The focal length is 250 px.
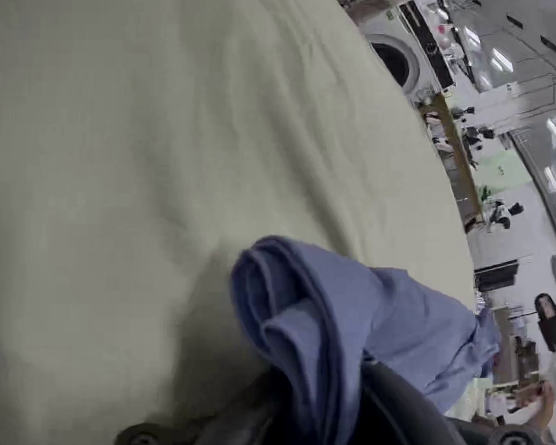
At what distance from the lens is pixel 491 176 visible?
3.76 meters

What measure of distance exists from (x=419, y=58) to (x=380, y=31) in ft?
0.85

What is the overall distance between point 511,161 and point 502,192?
85.2 centimetres

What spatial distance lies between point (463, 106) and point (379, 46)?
5693 millimetres

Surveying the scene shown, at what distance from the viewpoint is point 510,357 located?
1928mm

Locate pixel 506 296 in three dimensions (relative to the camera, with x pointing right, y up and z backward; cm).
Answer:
(666.7, -216.7, -493.4)

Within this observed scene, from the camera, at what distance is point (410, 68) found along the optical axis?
1049 mm

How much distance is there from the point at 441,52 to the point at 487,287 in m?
7.22

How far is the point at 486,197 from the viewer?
3.12 metres

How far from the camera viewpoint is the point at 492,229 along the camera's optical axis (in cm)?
300.5

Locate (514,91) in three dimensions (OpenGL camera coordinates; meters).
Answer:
(5.889, 3.669, -3.778)

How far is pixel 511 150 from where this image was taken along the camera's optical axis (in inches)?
143.25

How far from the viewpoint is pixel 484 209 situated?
3.21 meters

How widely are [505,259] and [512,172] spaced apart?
6.125 feet

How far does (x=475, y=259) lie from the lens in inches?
149.53

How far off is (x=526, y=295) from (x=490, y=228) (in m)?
4.50

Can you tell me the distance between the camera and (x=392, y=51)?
100.8 cm

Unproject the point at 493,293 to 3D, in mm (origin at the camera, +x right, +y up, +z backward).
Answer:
(6380, -2132, -5252)
